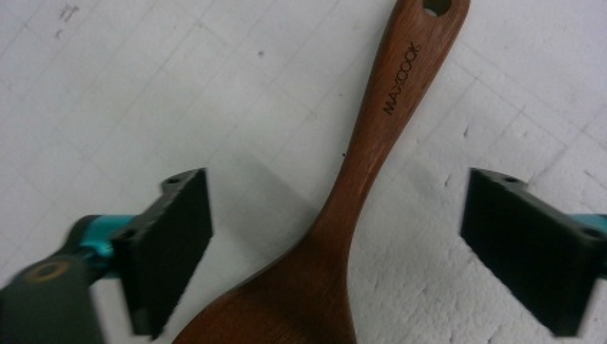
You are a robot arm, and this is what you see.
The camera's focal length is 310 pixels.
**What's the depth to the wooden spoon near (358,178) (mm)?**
The depth is 102 mm.

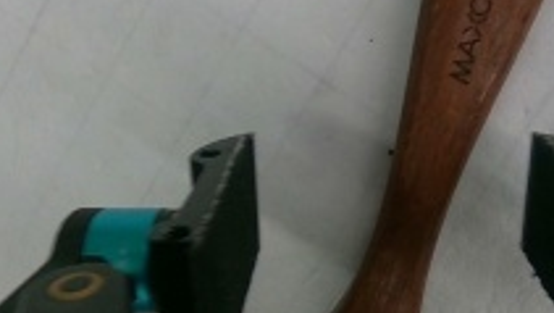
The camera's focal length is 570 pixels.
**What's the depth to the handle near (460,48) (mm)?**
The depth is 95 mm.

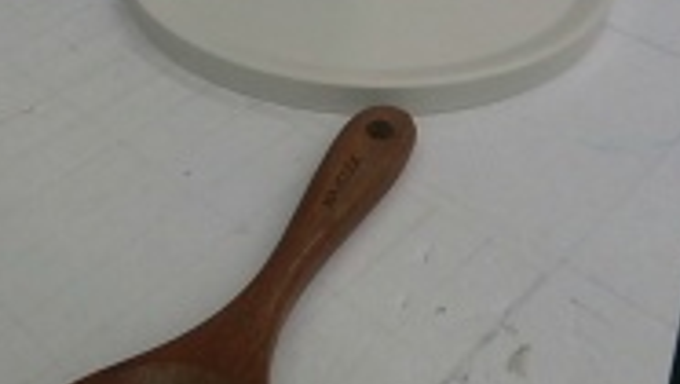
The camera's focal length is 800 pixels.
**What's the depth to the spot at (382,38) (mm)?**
The depth is 305 mm.

